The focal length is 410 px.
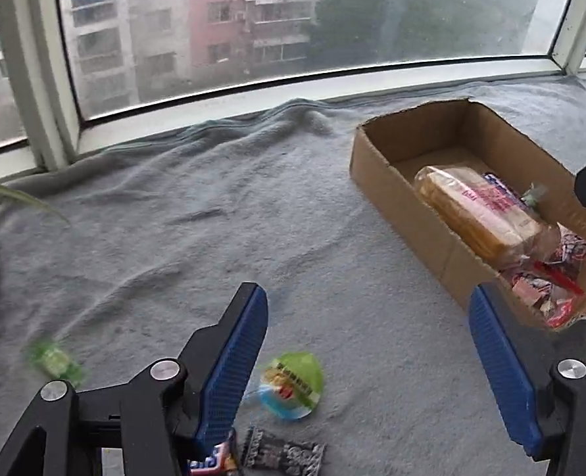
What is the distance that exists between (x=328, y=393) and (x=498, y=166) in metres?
0.30

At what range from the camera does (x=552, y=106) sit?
21.08 inches

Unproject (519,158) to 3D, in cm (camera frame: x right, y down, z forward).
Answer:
(23.6, -8.0, 36.9)

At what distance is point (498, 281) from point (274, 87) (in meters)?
0.35

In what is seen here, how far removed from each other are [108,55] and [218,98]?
5.58 inches

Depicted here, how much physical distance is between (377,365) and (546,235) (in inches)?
7.43

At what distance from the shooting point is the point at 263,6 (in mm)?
394

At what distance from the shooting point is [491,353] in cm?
8.9

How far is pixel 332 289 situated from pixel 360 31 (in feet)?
1.12

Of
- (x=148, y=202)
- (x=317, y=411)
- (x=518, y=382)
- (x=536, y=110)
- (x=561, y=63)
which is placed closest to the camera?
(x=518, y=382)

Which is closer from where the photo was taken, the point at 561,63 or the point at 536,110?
the point at 536,110

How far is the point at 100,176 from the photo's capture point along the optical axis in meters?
0.38

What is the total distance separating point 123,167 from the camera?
0.39 m

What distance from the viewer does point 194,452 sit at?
6.9 centimetres

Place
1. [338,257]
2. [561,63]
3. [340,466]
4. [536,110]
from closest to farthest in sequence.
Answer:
[340,466] → [338,257] → [536,110] → [561,63]

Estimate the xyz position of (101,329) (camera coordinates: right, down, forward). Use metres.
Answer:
(-0.147, 0.072, 0.279)

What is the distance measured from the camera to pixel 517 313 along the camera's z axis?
0.771 ft

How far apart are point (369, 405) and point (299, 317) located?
0.08 m

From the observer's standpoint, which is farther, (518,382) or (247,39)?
(247,39)

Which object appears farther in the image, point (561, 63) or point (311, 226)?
point (561, 63)

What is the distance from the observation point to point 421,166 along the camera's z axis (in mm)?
408

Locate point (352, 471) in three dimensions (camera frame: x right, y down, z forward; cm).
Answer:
(3.0, 14.8, 22.2)

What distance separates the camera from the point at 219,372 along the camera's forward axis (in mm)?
84
